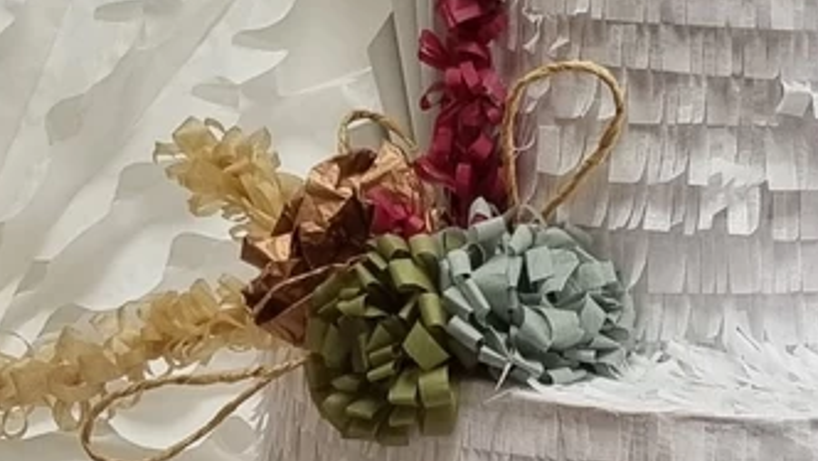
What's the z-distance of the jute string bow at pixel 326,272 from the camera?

136.9 cm.

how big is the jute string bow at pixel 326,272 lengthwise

Somewhere around 22.9 cm.

